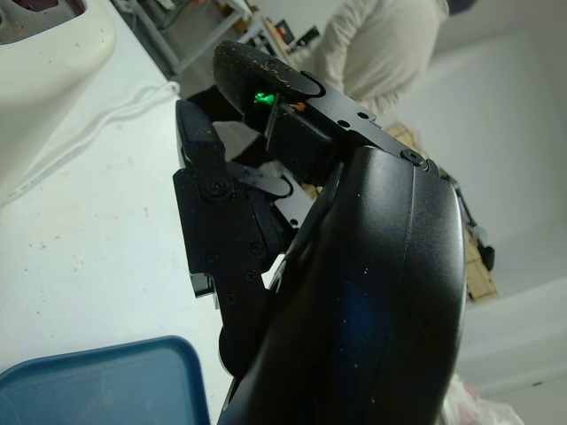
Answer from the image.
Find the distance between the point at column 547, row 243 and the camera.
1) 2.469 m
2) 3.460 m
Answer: 1
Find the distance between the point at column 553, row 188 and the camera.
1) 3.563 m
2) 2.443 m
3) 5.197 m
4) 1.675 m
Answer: 2
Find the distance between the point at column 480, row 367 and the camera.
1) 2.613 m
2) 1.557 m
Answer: 1
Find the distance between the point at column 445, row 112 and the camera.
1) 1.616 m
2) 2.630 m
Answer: 2
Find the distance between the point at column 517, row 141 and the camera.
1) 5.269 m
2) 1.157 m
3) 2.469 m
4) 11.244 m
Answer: 3
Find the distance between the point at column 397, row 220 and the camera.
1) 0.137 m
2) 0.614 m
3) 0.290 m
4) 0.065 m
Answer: 4
